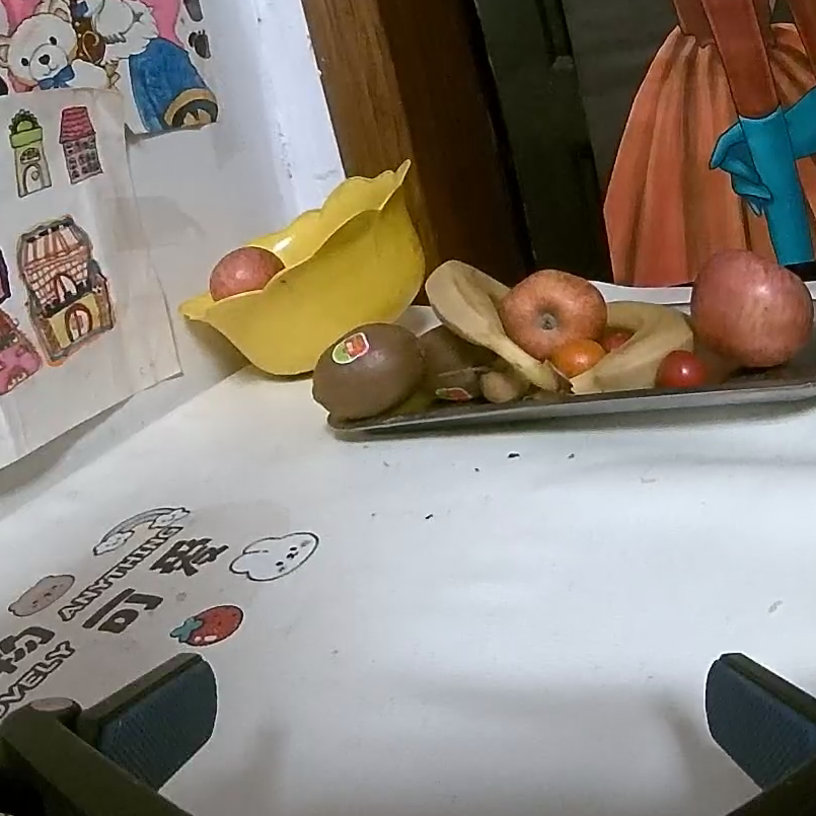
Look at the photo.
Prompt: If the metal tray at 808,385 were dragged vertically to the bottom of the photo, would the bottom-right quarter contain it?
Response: yes

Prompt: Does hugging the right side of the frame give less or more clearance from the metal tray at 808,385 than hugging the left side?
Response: less

